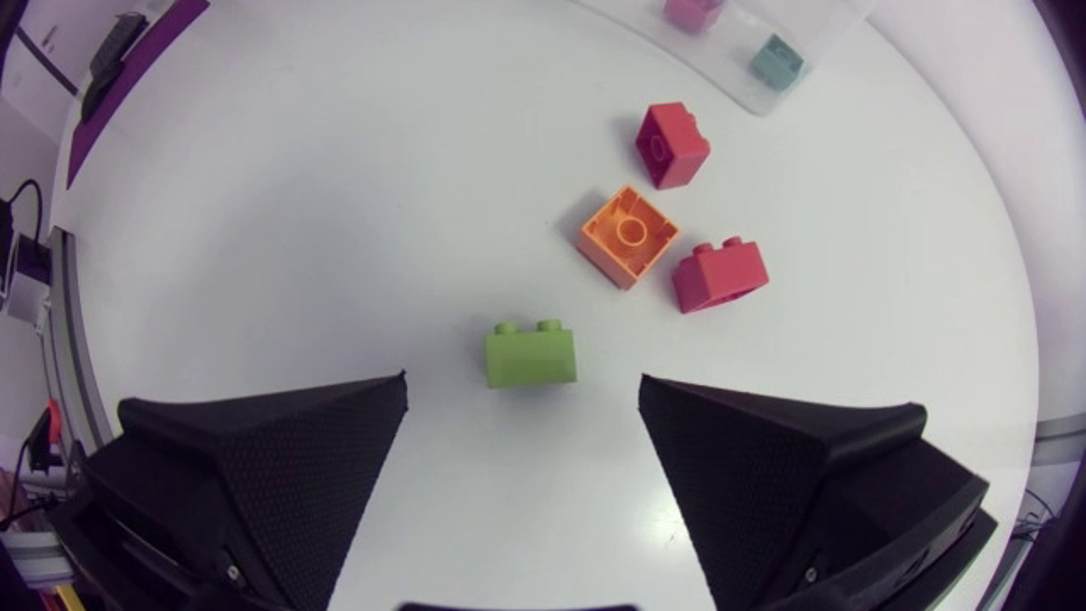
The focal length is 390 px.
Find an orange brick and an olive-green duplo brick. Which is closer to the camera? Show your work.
Orange brick: pixel (628, 235), depth: about 16.5 cm
Olive-green duplo brick: pixel (530, 355), depth: about 13.5 cm
Comparison: 13.5 < 16.5
Closer to the camera: olive-green duplo brick
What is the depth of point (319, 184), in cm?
19.0
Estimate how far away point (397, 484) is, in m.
0.15
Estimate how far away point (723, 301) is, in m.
0.17
